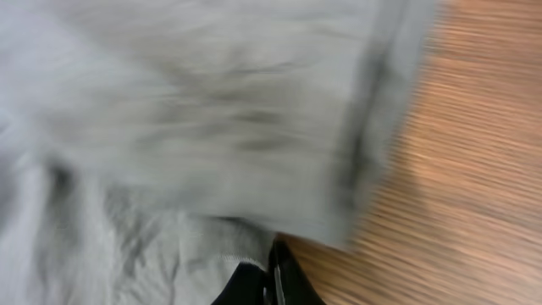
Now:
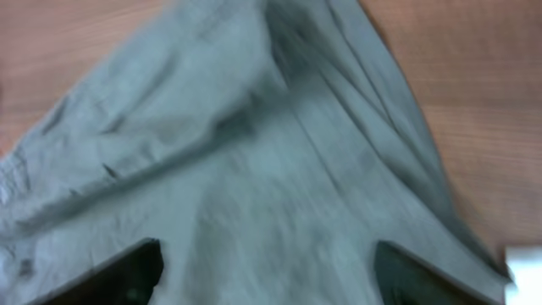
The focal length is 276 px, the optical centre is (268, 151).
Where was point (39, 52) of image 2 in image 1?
out of view
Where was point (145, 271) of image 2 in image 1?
on the gripper
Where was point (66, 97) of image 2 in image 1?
out of view
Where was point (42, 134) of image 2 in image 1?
out of view
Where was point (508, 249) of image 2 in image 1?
out of view
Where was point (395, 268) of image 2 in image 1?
on the gripper
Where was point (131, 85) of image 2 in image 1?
out of view
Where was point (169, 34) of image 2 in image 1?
out of view
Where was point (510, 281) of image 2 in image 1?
out of view
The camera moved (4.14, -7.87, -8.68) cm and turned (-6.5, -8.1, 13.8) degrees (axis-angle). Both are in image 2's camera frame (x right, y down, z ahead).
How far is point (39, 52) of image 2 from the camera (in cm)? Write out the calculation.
Match in image 1: out of view, so can't triangulate
Estimated depth ≈ 35.5 cm
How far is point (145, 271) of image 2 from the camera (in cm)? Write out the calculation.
Match in image 1: it moves with the camera, so can't triangulate
Estimated depth ≈ 8.2 cm
